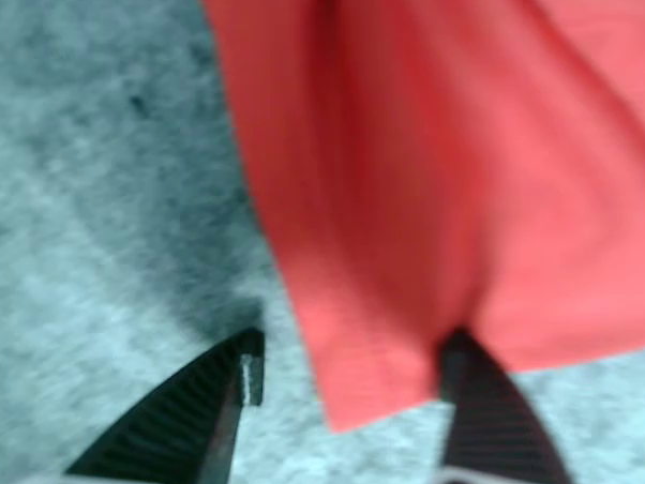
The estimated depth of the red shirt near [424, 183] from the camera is 10.3 cm.
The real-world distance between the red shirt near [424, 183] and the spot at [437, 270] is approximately 2.0 cm.
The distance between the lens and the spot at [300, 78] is 9.6 cm.
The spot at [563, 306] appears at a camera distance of 11.4 cm.
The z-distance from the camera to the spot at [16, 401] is 11.5 cm.
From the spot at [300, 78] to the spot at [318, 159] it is 1.6 cm.
